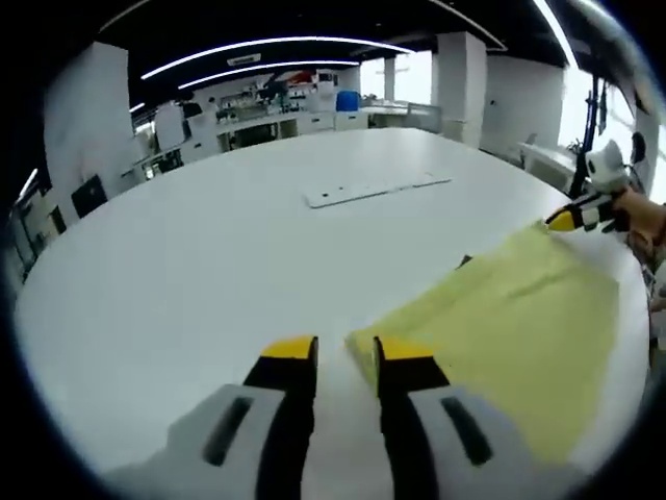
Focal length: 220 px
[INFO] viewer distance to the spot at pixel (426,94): 14 ft
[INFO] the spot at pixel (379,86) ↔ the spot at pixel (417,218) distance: 23 ft
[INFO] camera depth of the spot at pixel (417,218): 1 ft
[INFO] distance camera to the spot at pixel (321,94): 6 ft
